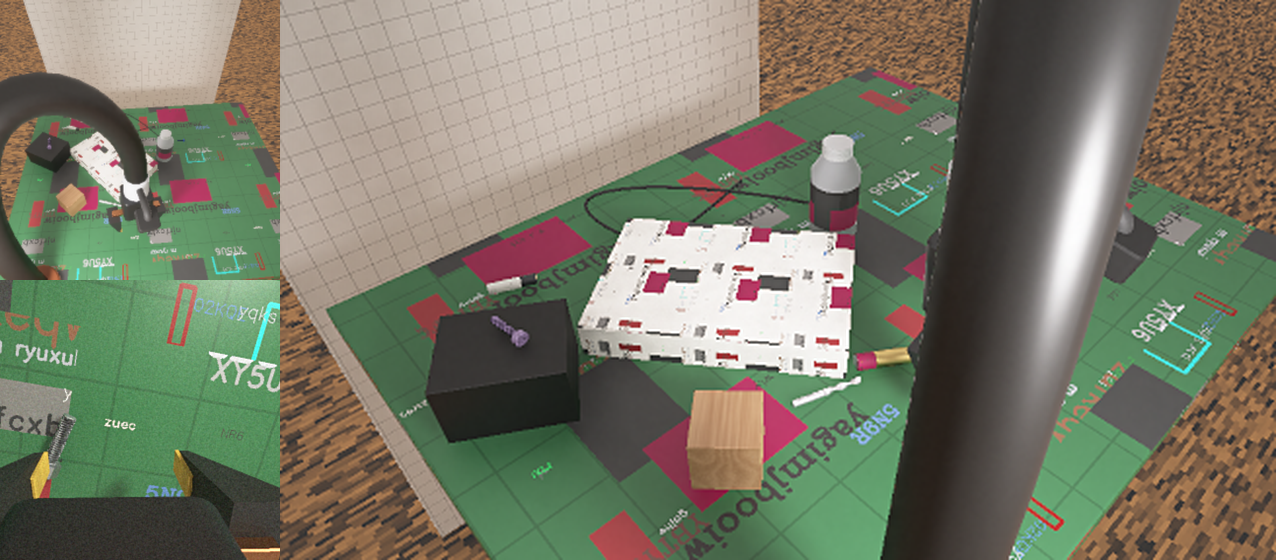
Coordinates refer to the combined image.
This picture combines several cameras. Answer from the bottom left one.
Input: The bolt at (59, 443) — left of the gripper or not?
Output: Yes.
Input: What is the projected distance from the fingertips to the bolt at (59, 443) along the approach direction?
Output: 0.9 in.
